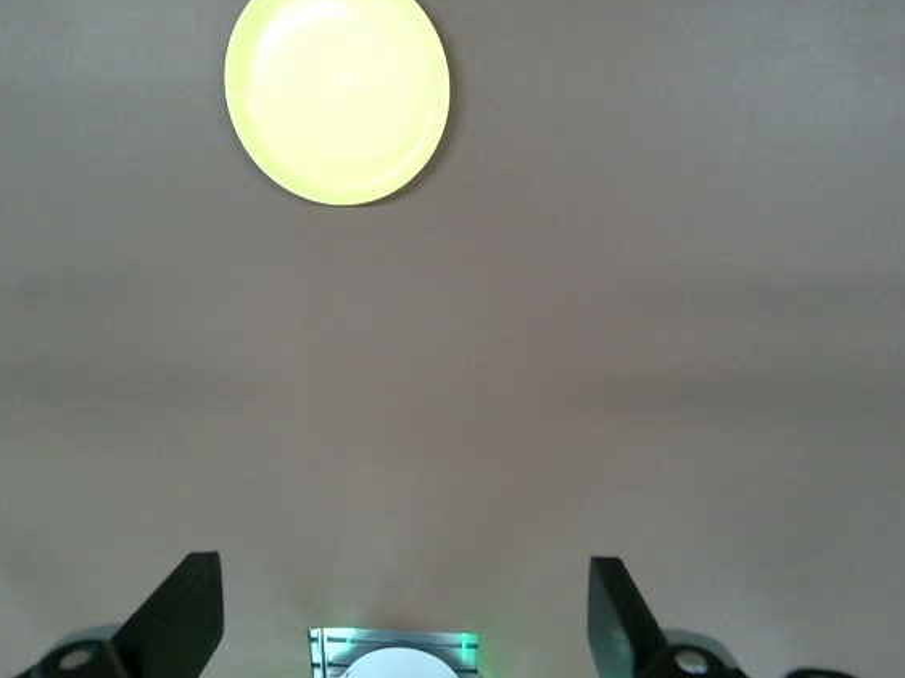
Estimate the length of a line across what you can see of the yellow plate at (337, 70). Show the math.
Real size ≈ 18.3 cm
Edges: (226, 83), (448, 83)
Apparent size = 448 - 226 = 222 px
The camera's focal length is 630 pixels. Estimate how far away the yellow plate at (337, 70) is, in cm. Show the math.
Depth = focal length · real size / apparent size = 630 · 18.3 / 222 = 51.9 cm
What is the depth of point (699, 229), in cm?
54.9
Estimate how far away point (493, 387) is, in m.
0.606
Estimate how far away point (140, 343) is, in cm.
60.3
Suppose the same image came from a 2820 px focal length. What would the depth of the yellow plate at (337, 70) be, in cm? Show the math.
Depth = focal length · real size / apparent size = 2820 · 18.3 / 222 = 232.5 cm
